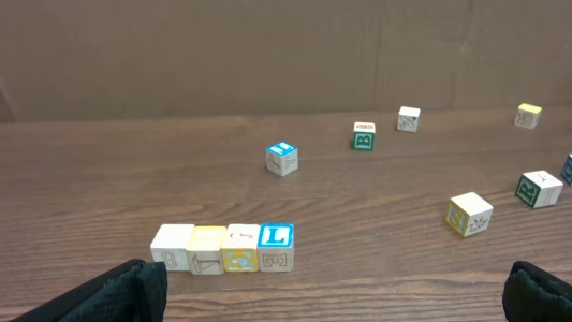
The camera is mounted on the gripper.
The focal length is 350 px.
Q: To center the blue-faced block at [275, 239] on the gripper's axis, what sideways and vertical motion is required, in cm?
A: Left 3.9 centimeters, down 12.4 centimeters.
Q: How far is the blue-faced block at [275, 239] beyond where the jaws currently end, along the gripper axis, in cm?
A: Around 16.8 centimeters.
